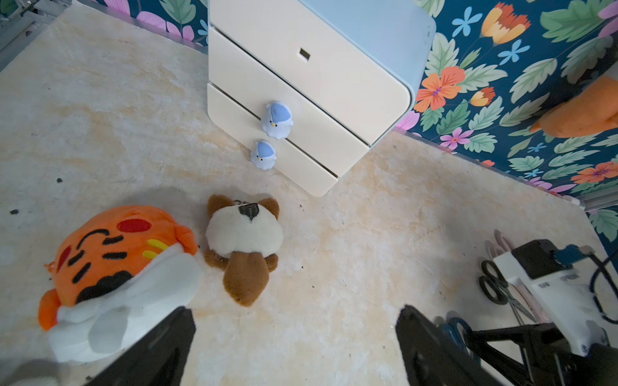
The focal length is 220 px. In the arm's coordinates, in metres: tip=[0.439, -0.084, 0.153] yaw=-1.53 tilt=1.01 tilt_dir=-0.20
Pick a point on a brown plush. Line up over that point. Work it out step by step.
Brown plush: at (244, 240)
Where the gripper would land: (249, 318)
Gap right in the image ≈ -0.018 m
Gap up in the image ≈ 0.060 m
Image right, in the arm's axes = (cos(yaw), sin(yaw)) = (cos(-1.53), sin(-1.53)) = (0.041, -0.999)
Image up, in the arm's axes = (-sin(yaw), cos(yaw)) = (0.999, 0.041)
Move = gap right * image right + gap up * image up = -0.018 * (0.041, -0.999) + 0.060 * (0.999, 0.041) = (0.059, 0.020) m
Target = tip + move = (0.439, -0.084) + (0.059, 0.020) = (0.498, -0.064) m
Length of the move = sqrt(0.059^2 + 0.020^2) = 0.062 m
Lined up to begin with (within 0.02 m)? 0.062 >= 0.02, so no
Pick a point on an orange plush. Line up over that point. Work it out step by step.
Orange plush: at (117, 257)
Where the gripper would land: (249, 318)
Gap right in the image ≈ -0.102 m
Gap up in the image ≈ 0.034 m
Image right, in the arm's axes = (cos(yaw), sin(yaw)) = (cos(-1.53), sin(-1.53)) = (0.041, -0.999)
Image up, in the arm's axes = (-sin(yaw), cos(yaw)) = (0.999, 0.041)
Move = gap right * image right + gap up * image up = -0.102 * (0.041, -0.999) + 0.034 * (0.999, 0.041) = (0.030, 0.103) m
Target = tip + move = (0.439, -0.084) + (0.030, 0.103) = (0.469, 0.019) m
Length of the move = sqrt(0.030^2 + 0.103^2) = 0.107 m
Lined up to begin with (within 0.02 m)? 0.107 >= 0.02, so no
